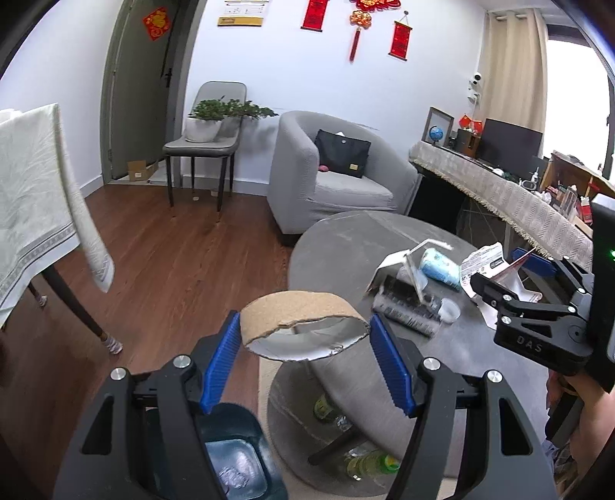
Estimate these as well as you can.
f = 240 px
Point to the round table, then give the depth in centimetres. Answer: <346, 239>, 33 cm
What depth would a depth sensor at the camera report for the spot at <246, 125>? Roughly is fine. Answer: 142 cm
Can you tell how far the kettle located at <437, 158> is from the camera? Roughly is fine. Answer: This photo doesn't show any kettle.
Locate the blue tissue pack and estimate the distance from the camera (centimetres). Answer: <440, 265>, 29 cm
